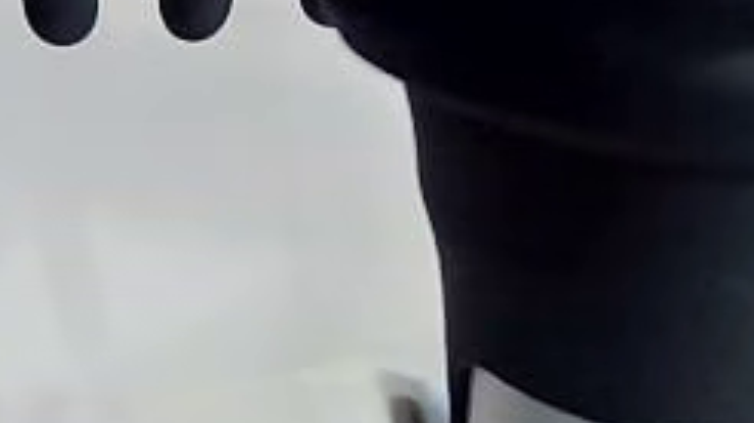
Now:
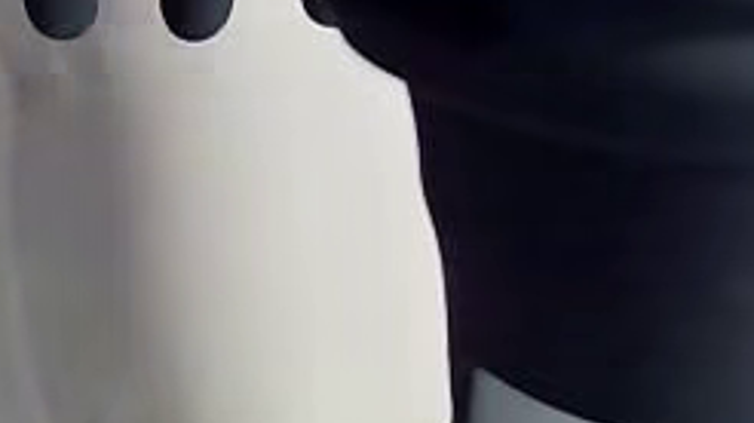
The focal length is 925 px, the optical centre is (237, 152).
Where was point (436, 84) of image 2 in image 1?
on the gripper
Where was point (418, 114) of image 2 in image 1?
on the gripper
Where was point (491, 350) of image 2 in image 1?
on the gripper
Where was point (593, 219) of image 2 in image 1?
on the gripper
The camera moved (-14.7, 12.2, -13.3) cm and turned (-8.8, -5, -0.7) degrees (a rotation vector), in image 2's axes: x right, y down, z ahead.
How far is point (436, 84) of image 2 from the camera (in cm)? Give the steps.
In image 1: it moves with the camera, so can't triangulate
Estimated depth ≈ 6.4 cm
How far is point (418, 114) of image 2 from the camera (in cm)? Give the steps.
In image 1: it moves with the camera, so can't triangulate
Estimated depth ≈ 7.0 cm
